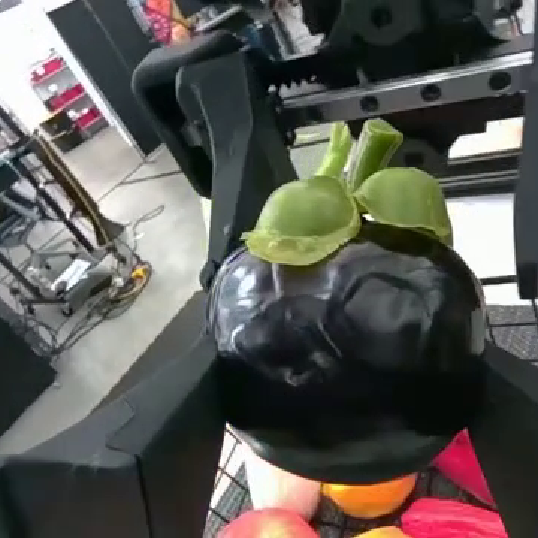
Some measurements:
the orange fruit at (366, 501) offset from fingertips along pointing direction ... 149 mm
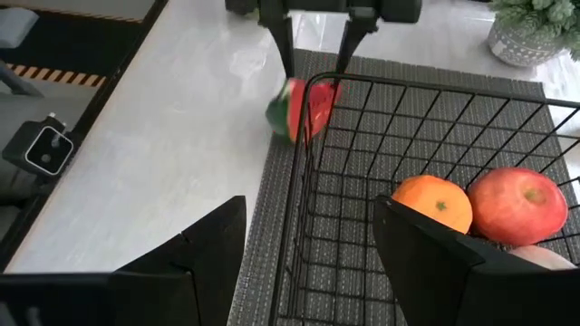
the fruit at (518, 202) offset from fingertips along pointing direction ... 135 mm
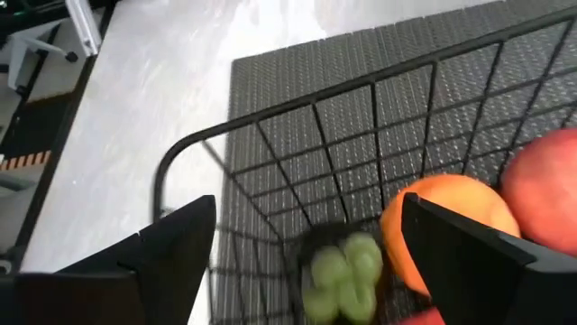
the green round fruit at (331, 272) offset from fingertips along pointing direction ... 21 mm
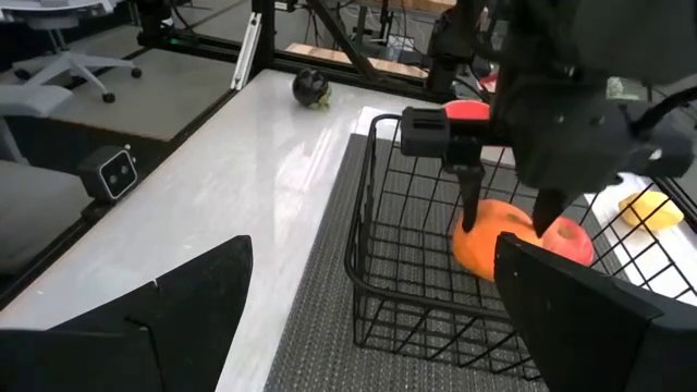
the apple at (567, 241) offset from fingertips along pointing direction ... 205 mm
